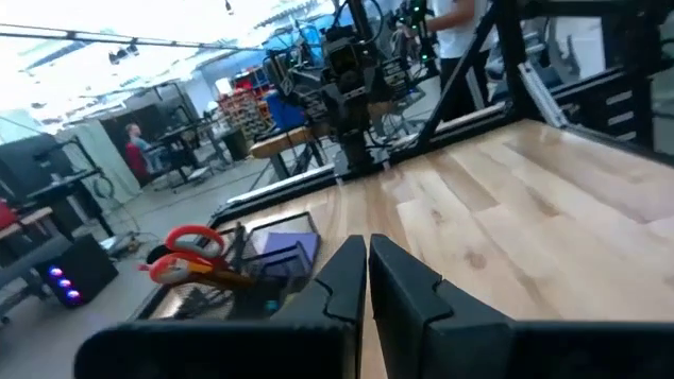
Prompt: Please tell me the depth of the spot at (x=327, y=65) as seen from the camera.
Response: 57.1 cm

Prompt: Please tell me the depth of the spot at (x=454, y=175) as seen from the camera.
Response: 60.4 cm

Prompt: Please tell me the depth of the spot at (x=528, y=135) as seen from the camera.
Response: 64.3 cm

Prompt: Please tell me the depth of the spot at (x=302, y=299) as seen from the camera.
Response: 6.5 cm

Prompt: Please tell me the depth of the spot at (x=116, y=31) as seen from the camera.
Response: 439.6 cm

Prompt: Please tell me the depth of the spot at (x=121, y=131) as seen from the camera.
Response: 482.6 cm

